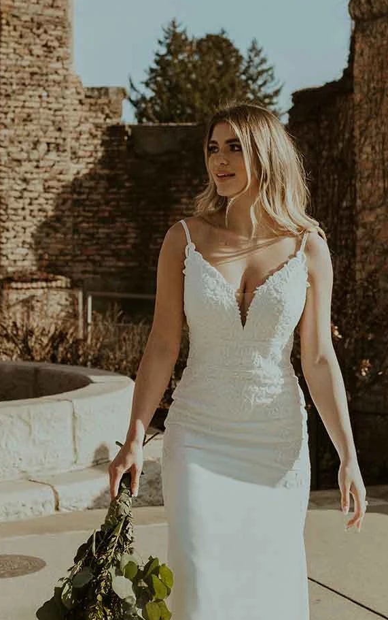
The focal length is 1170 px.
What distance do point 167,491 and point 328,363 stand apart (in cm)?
58

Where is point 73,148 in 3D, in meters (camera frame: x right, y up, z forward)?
(-1.92, 2.57, 18.49)

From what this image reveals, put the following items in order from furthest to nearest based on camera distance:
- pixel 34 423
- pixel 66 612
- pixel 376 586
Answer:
pixel 34 423 > pixel 376 586 > pixel 66 612

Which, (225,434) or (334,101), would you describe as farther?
(334,101)

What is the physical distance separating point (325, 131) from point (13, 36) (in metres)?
8.66

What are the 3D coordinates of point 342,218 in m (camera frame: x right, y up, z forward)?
(1.34, 0.83, 10.49)

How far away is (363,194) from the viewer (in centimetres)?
997

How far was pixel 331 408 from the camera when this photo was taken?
3.31m

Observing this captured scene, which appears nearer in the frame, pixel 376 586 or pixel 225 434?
pixel 225 434

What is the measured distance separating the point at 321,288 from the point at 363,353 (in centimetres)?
636

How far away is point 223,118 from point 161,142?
1548 centimetres

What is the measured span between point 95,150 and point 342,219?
886 centimetres

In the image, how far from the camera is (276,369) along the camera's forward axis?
323cm

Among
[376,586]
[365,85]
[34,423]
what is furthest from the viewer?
[365,85]

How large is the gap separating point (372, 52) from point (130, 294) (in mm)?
7371

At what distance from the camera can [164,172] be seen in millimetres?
18716

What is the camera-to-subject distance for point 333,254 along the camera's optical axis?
10.3m

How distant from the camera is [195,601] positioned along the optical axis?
10.0 feet

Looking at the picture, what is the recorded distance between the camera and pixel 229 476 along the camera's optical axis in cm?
314

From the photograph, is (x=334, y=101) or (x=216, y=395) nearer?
(x=216, y=395)

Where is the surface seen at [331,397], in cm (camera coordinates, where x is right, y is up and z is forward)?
(39, -25, 331)

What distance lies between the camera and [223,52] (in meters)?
49.3

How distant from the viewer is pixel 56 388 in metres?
8.38
